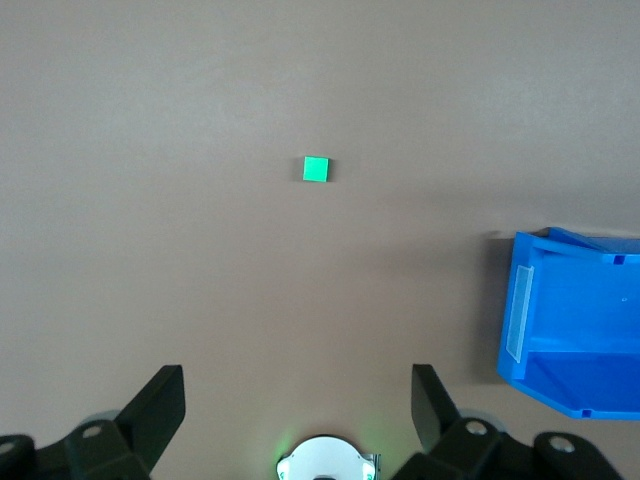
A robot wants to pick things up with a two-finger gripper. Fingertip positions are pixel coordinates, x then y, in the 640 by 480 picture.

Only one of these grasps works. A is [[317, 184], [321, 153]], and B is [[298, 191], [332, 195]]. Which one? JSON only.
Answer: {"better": "A", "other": "misses"}

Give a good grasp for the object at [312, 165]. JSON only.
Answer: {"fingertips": [[298, 168], [333, 169]]}

